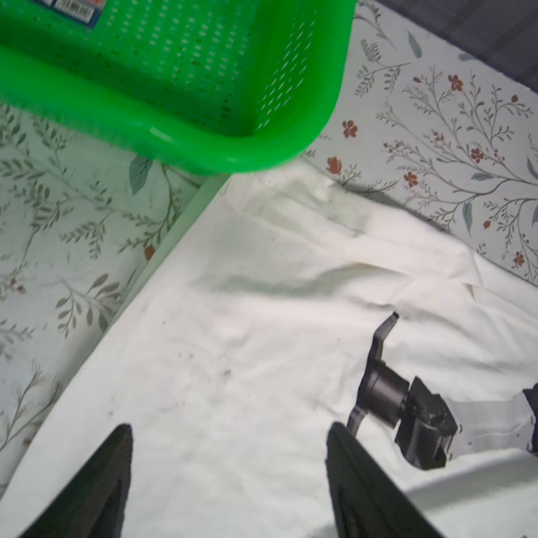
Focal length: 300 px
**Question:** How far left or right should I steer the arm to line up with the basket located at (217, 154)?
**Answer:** Left: 3 millimetres

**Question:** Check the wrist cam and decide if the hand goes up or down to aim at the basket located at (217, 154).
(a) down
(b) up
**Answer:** (b)

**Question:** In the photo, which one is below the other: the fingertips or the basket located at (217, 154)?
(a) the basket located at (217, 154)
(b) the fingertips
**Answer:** (b)

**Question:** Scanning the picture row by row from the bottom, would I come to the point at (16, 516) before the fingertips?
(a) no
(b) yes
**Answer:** (b)

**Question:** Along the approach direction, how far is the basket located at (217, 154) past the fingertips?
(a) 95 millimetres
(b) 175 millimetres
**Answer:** (a)

